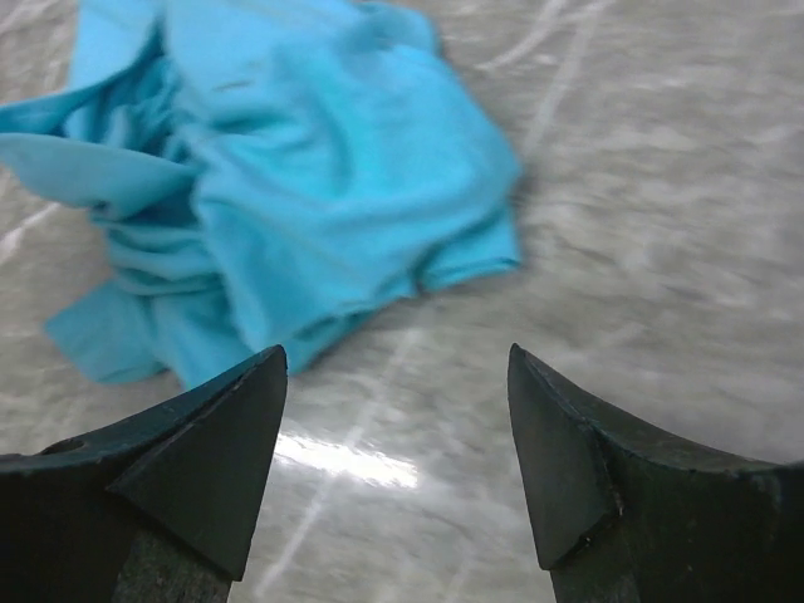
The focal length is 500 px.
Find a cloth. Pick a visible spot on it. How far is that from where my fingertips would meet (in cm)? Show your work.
Where the fingertips would meet: at (394, 360), depth ≈ 14.9 cm
Cloth: at (285, 170), depth ≈ 19.8 cm
Forward = object depth − fingertip depth = 19.8 − 14.9 = 4.9 cm
Right of the fingertips ≈ -4.5 cm
Down from the fingertips ≈ -7.0 cm
Distance = √(forward² + right² + down²) = √(4.9² + (-4.5)² + (-7.0)²) = 9.7 cm
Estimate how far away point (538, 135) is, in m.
0.235
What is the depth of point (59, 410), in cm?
28.5
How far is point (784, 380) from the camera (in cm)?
20.0
